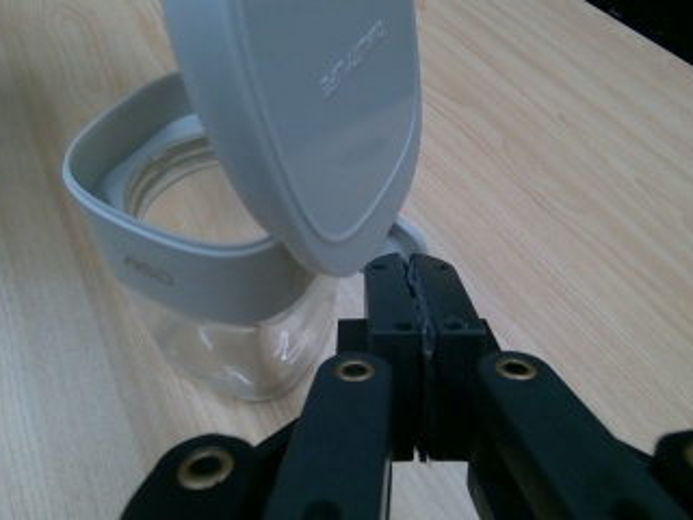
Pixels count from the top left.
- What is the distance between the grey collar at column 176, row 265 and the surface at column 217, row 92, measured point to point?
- 0.056 m
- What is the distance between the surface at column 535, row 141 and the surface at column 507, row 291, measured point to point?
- 0.138 m
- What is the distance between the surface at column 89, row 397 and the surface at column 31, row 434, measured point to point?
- 0.023 m
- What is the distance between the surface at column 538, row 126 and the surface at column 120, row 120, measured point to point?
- 0.288 m
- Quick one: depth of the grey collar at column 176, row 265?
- 0.132 m
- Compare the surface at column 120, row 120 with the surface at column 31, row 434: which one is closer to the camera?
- The surface at column 120, row 120
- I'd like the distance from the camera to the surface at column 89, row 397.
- 0.200 m
